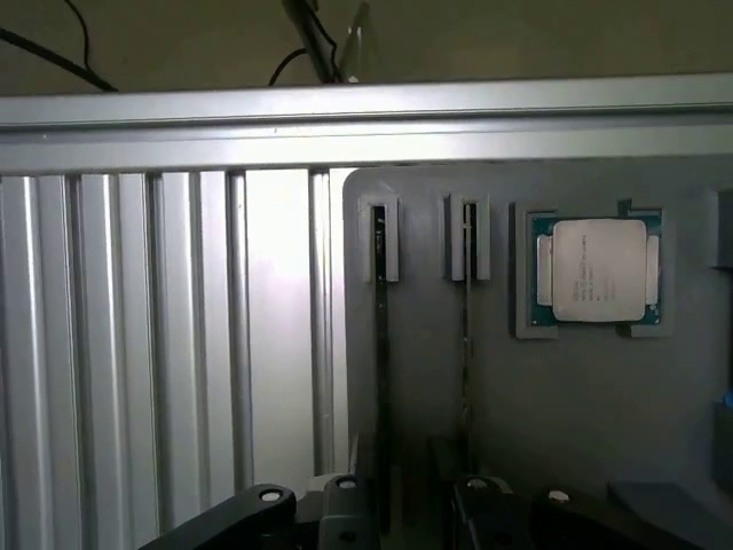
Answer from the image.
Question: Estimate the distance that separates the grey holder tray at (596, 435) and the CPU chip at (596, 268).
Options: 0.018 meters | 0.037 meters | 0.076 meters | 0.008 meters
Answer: 0.076 meters

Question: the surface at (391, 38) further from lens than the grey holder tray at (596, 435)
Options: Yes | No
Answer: Yes

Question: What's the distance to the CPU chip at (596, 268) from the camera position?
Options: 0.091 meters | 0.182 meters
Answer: 0.182 meters

